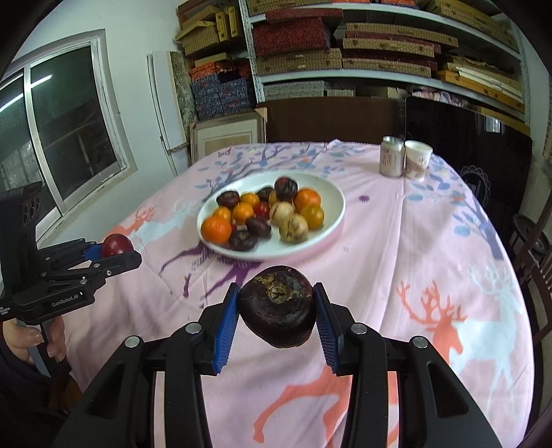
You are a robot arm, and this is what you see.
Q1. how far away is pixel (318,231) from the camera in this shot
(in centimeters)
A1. Somewhere near 32.4 centimeters.

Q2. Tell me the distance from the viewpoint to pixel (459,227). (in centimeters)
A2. Estimated at 27.0 centimeters.

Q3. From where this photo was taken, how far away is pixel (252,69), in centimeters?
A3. Roughly 106.8 centimeters.

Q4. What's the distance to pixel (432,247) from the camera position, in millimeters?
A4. The depth is 257 millimeters.

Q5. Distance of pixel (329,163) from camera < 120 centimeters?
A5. Yes.

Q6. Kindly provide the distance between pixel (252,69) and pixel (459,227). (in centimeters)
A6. My estimate is 141.8 centimeters.

